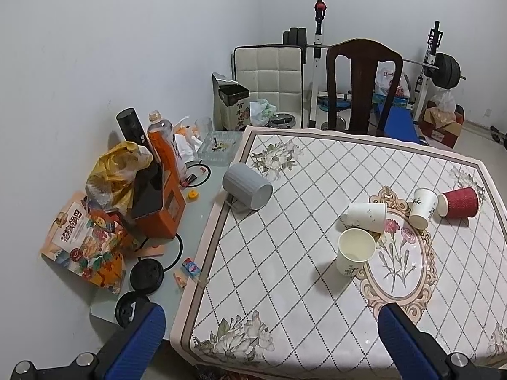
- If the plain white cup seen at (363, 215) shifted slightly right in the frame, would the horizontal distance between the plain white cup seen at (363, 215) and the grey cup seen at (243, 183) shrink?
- No.
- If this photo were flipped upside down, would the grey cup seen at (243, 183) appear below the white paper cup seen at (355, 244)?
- Yes.
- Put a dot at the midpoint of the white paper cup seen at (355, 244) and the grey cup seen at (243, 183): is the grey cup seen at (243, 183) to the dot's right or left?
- Left.
